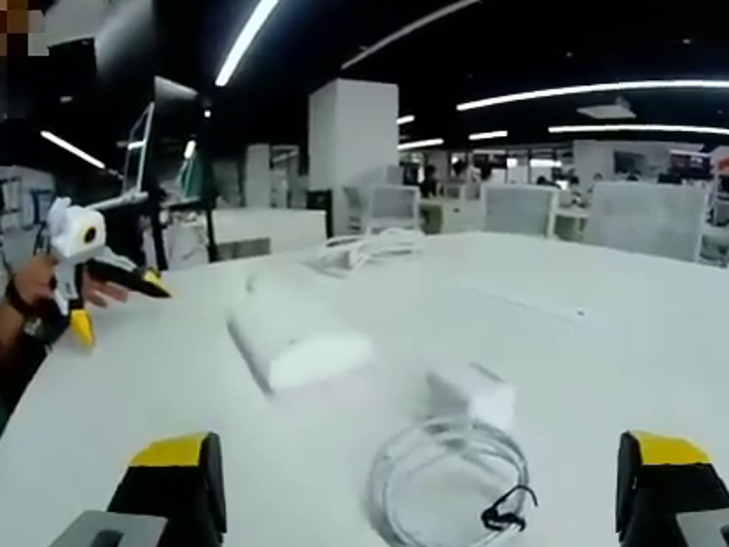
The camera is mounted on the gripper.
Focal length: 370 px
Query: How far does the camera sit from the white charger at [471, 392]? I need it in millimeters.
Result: 189
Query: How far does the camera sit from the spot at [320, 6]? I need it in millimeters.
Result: 2880
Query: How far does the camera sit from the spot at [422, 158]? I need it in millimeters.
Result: 5412
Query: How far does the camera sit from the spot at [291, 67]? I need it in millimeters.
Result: 4276
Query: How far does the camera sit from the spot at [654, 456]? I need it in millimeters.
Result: 69
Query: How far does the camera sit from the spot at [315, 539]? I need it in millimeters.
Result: 136
